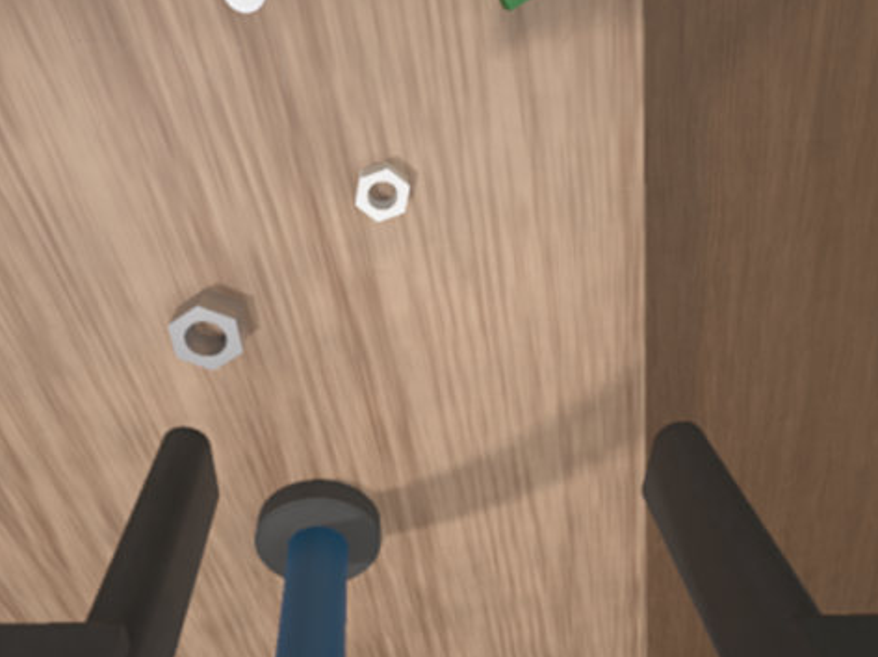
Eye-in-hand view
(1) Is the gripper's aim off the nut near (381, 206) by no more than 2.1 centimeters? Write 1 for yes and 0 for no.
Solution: 0
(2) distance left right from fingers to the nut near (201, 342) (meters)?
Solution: 0.116 meters left
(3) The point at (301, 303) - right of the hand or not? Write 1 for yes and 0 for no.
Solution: 0
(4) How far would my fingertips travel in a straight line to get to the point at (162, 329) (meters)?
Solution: 0.288 meters
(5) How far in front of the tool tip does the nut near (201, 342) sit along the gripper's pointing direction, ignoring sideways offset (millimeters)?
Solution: 215 millimeters
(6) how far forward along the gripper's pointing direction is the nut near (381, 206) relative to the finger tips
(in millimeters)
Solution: 218 millimeters
